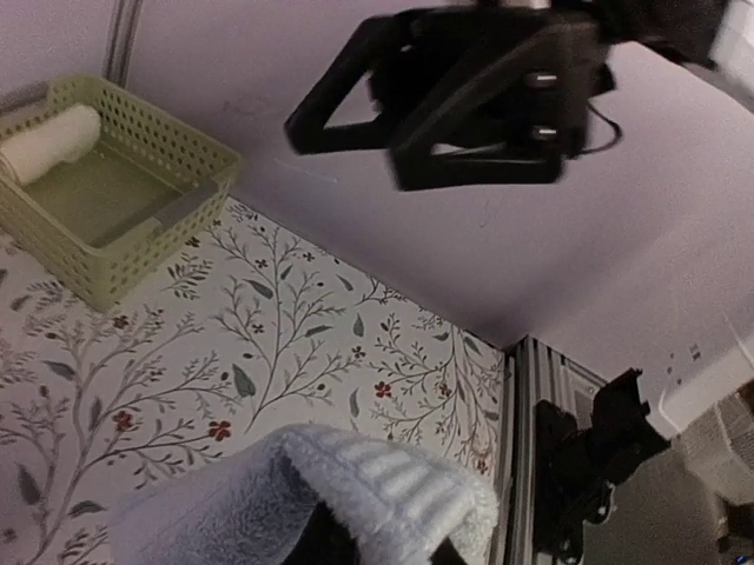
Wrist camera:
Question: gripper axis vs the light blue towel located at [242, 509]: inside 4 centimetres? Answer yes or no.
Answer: No

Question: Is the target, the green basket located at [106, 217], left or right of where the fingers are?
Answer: Left

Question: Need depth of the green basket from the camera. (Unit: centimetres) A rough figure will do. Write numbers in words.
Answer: Thirty-five centimetres

